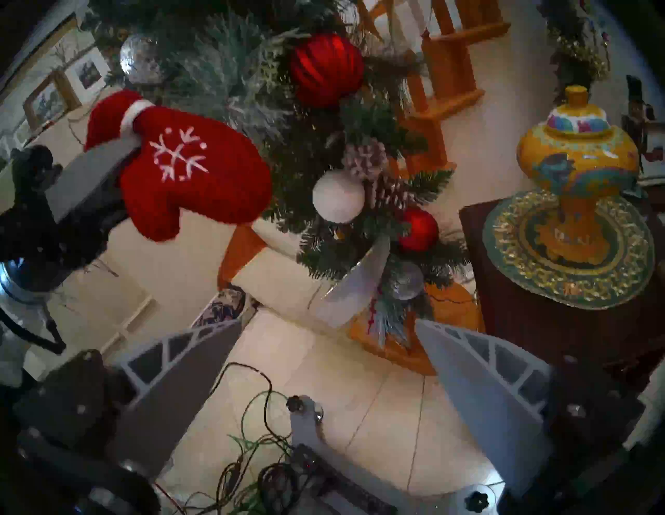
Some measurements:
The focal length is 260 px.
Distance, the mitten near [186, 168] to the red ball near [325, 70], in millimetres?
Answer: 172 mm
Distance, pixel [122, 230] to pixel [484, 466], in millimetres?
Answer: 1835 mm
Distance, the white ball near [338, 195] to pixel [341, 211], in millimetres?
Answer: 21 mm
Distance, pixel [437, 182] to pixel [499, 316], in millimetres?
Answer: 233 mm
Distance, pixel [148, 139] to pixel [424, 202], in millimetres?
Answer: 393 mm
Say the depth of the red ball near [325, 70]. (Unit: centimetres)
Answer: 21.5 cm
